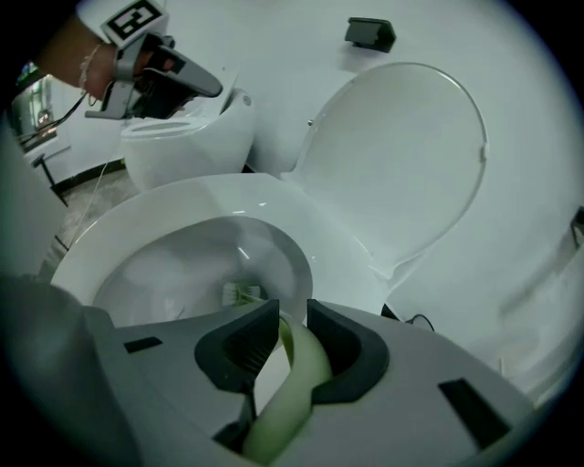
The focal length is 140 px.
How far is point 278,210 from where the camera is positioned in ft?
0.825

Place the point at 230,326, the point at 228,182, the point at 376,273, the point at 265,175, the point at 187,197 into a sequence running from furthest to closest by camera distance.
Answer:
the point at 265,175 > the point at 228,182 > the point at 376,273 > the point at 187,197 > the point at 230,326

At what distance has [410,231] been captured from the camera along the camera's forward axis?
0.207m

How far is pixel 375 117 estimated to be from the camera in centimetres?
20.2

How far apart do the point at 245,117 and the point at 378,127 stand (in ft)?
1.886

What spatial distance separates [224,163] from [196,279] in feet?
1.879

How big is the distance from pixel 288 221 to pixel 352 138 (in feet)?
0.718

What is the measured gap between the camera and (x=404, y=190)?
8.06 inches

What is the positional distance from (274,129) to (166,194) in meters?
0.822

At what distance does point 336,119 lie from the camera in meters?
0.246

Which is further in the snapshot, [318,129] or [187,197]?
[318,129]

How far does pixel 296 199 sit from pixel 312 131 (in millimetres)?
179

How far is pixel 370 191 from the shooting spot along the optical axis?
0.801 ft

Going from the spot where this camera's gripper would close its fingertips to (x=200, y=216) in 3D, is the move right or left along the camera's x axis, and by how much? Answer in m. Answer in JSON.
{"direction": "left", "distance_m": 0.140}

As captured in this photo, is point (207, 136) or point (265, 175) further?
point (207, 136)

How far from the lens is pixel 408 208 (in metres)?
0.205

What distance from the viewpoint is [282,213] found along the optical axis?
251mm

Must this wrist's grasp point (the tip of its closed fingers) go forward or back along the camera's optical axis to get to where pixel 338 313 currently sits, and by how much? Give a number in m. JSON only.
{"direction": "back", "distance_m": 0.026}

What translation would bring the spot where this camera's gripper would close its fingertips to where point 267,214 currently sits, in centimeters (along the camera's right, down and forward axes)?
(-4.0, -8.6, 13.9)

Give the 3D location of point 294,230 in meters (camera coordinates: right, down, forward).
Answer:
(0.001, -0.005, 0.245)

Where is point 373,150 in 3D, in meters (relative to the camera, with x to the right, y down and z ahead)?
(0.156, -0.162, 0.224)

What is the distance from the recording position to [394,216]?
22.3cm

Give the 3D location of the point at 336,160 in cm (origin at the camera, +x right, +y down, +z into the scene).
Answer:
(9.3, -15.9, 27.3)

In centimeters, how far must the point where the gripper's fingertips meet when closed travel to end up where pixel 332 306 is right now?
3.8

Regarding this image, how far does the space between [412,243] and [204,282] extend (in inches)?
16.45

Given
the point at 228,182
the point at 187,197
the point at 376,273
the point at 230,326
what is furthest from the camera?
the point at 228,182
